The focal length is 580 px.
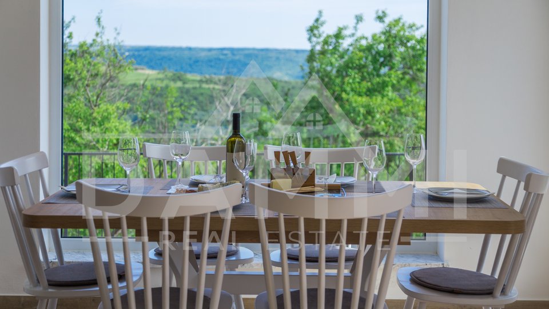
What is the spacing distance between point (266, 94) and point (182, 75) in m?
0.54

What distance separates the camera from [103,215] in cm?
161

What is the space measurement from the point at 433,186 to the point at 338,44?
4.48 feet

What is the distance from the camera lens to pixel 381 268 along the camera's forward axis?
11.0 ft

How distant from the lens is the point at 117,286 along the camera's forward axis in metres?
1.69

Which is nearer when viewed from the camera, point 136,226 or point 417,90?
point 136,226

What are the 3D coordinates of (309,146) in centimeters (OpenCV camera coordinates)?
(22, -5, 362)

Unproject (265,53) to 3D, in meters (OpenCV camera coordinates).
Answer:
(-0.06, -0.62, 3.57)

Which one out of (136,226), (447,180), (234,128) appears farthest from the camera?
(447,180)

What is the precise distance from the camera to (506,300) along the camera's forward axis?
6.73ft

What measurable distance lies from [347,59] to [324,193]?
5.30ft

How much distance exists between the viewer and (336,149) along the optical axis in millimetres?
2990

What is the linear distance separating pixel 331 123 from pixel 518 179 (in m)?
1.42

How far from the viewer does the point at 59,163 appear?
3564mm

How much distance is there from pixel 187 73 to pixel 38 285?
1.78 metres

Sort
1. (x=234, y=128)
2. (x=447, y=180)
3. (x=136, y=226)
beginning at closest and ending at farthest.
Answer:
(x=136, y=226), (x=234, y=128), (x=447, y=180)

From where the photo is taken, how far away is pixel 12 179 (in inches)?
83.4

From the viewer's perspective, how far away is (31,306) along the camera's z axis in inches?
134

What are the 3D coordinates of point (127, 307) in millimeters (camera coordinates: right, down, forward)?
(-477, 496, 1871)

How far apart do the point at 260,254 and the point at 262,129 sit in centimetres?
78

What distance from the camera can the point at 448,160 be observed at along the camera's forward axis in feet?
11.1

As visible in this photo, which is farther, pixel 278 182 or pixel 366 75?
pixel 366 75
